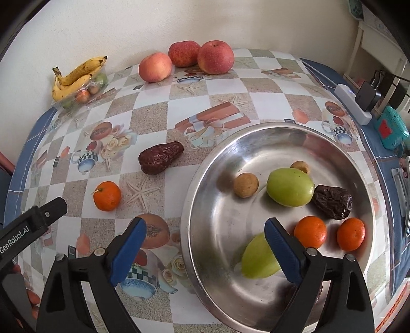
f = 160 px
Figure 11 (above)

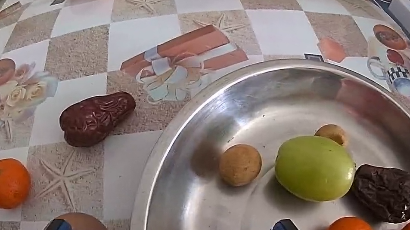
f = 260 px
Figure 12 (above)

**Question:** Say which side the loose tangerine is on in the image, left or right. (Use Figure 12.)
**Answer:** Left.

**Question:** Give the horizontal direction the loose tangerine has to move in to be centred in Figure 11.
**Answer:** Right.

